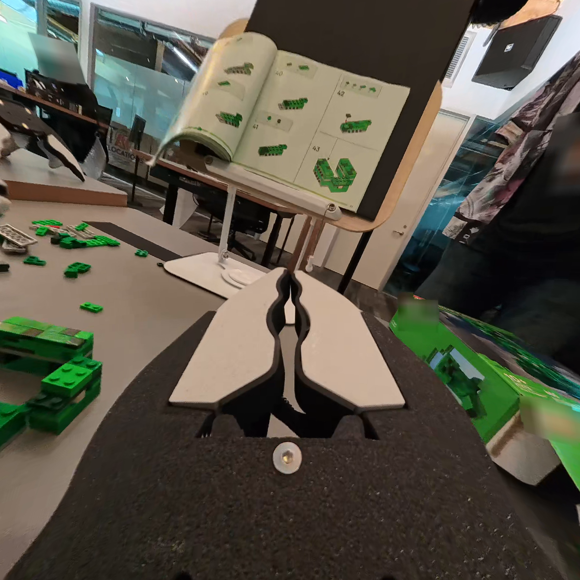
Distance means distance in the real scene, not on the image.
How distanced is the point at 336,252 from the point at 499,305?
122.59 inches

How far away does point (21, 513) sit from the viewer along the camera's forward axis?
0.351 ft

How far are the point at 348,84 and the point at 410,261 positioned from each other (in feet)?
12.194

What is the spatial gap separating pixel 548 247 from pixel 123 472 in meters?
0.887

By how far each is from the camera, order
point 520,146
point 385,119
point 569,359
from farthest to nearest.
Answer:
point 520,146 → point 569,359 → point 385,119

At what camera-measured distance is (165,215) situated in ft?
7.305

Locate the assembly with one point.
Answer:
(53, 370)

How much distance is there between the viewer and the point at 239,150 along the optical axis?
351 millimetres

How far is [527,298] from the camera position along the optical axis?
0.656 m

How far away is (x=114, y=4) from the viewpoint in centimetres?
372.5

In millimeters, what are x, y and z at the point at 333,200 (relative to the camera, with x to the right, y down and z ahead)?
(60, -122, 332)

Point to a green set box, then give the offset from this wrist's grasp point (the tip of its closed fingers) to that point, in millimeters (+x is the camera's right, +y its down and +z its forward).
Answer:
[470,370], offset (199, 98, 124)

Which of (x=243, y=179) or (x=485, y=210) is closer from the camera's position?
(x=243, y=179)

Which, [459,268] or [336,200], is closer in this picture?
[336,200]

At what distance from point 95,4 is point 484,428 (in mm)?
6645

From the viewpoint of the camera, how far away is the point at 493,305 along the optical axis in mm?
776

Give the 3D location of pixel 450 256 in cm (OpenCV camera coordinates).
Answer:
(54.0, -11.3, 81.8)

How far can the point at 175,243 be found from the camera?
48.6cm

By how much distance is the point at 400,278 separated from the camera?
372.9cm
